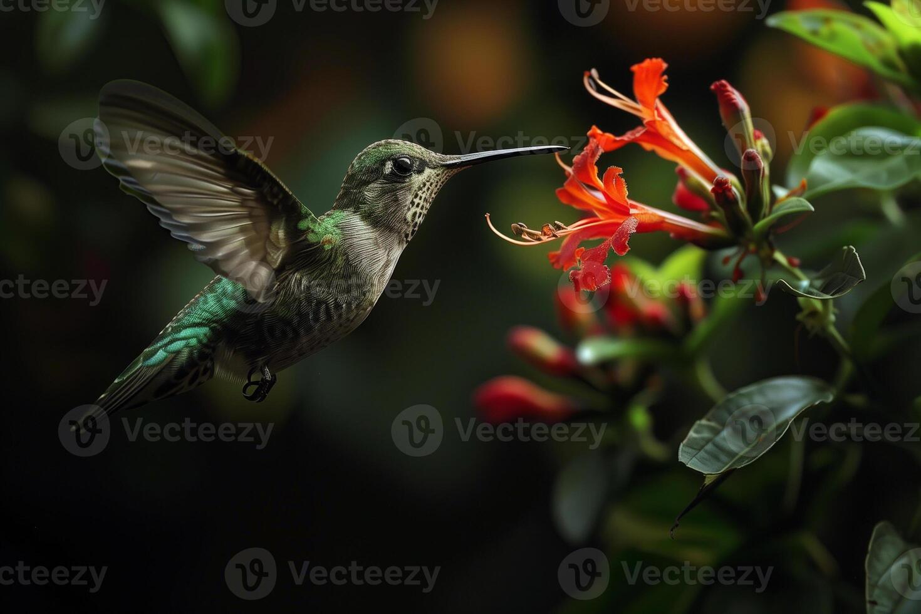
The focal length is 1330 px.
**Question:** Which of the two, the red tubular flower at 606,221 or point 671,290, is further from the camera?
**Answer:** Point 671,290.

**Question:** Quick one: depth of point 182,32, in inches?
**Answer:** 13.0 inches or so.

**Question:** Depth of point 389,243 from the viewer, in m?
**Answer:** Its depth is about 0.221 meters.

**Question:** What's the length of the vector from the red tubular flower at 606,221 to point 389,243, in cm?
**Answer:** Looks like 3.9 centimeters.

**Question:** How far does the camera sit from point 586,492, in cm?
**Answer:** Depth: 32.0 centimeters.

